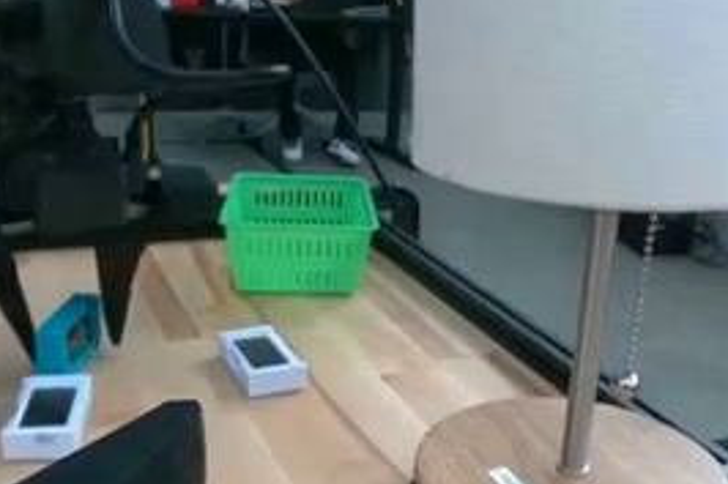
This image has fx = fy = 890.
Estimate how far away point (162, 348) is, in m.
0.556
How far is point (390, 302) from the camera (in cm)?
66.0
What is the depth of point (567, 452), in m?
0.389
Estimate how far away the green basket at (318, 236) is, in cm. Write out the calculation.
True span ≈ 10.3 cm
Edges: (228, 232), (373, 232)
Span in the image = 373 - 228 = 145 px
Distance from the camera = focal length × true span / span in the image = 890 × 10.3 / 145 = 63.2 cm
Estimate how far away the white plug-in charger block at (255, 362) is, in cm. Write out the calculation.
True span ≈ 4.0 cm
Edges: (228, 367), (295, 355)
Span in the image = √((295 - 228)² + (367 - 355)²) = 68 px
Distance from the camera = focal length × true span / span in the image = 890 × 4.0 / 68 = 52.4 cm
